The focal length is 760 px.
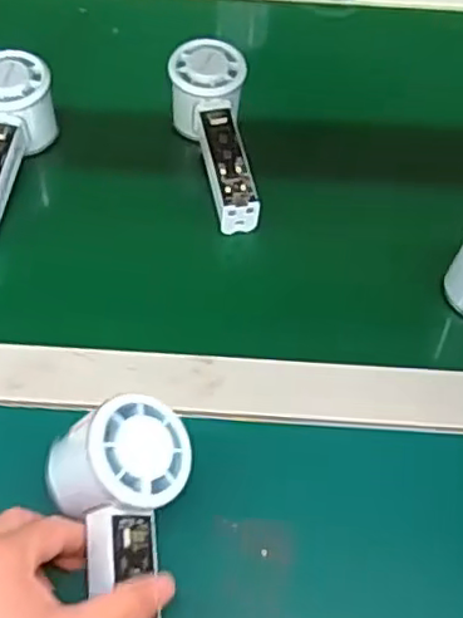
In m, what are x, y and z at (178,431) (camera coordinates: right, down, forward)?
(-0.028, 0.064, 0.398)

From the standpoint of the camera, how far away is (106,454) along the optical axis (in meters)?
0.37

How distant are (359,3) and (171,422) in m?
0.50

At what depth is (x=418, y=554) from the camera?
17.99 inches

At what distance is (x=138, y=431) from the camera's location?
0.38 meters

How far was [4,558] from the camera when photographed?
1.100ft

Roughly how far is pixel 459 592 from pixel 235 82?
37.7cm

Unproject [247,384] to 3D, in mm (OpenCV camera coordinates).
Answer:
(10, 48, 477)

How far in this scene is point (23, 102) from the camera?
1.778ft

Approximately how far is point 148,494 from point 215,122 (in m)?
0.29

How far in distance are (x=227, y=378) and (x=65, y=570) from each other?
15.0 cm

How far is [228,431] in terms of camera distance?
471 millimetres

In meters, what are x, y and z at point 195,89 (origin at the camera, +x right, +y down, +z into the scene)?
(-0.027, -0.162, 0.558)

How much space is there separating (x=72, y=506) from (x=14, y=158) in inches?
10.74

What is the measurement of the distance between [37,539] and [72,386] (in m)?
0.13

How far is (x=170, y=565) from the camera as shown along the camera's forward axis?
0.45 meters

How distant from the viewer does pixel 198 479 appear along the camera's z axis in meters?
0.46

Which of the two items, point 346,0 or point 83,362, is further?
point 346,0

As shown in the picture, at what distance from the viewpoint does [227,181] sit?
1.748 feet
